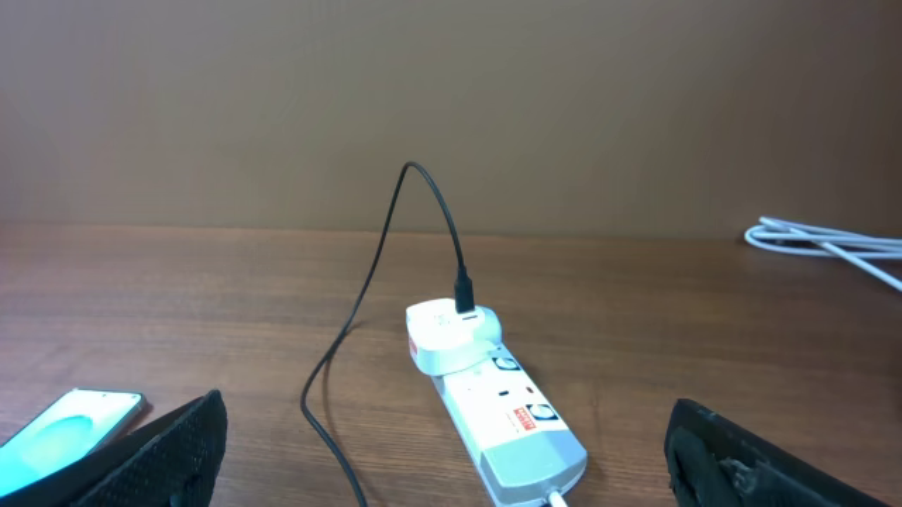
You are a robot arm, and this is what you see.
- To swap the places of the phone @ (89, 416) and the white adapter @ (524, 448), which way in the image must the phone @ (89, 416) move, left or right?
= right
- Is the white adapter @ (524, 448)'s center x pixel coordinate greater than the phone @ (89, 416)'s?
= yes
